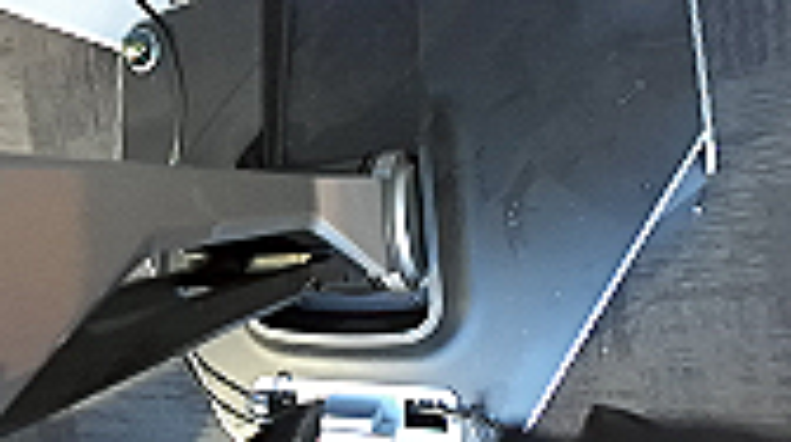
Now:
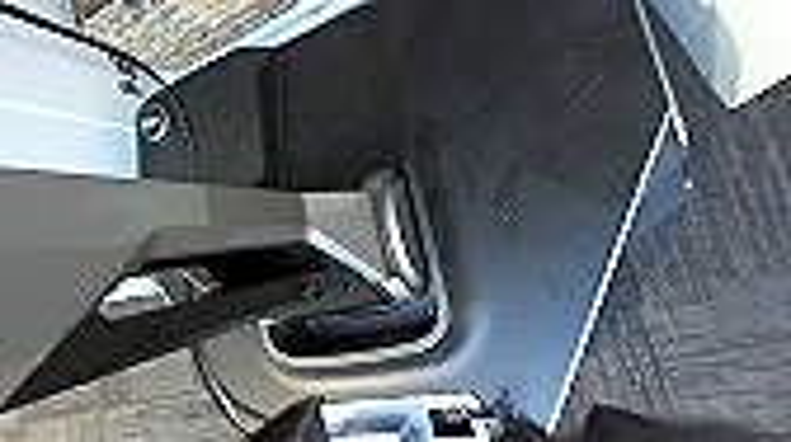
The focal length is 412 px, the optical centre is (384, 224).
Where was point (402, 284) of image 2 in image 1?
[400, 278]
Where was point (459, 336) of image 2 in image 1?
[448, 331]
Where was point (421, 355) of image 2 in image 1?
[405, 346]
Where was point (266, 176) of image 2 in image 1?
[262, 134]
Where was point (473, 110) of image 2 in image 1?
[497, 99]
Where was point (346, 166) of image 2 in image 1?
[354, 137]
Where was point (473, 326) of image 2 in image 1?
[463, 323]
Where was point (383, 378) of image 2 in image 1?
[363, 363]
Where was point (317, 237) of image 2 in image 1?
[323, 227]
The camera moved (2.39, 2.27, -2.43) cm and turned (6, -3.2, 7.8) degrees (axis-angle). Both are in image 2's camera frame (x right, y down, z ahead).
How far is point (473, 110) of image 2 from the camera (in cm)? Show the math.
In image 1: (497, 99)
Lens distortion: small
With the camera's turn undone = (497, 99) rotated by (-6, 3.2, -7.8) degrees = (504, 128)
Shift in x = 504 - 473 = 31 px
Pixels from centre = 504 - 384 = 120 px
Depth = (focal length * move right - pixels from centre * move ahead) / shift = (412 * 2.39 - 120 * (-2.43)) / 31 = (984.68 - (-291.6)) / 31 = 1276.28 / 31 = 41.2 cm
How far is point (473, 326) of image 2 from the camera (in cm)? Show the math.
In image 1: (463, 323)
Lens distortion: small
With the camera's turn undone = (463, 323) rotated by (-6, 3.2, -7.8) degrees = (506, 358)
Shift in x = 506 - 473 = 33 px
Pixels from centre = 506 - 384 = 122 px
Depth = (focal length * move right - pixels from centre * move ahead) / shift = (412 * 2.39 - 122 * (-2.43)) / 33 = (984.68 - (-296.46)) / 33 = 1281.14 / 33 = 38.8 cm
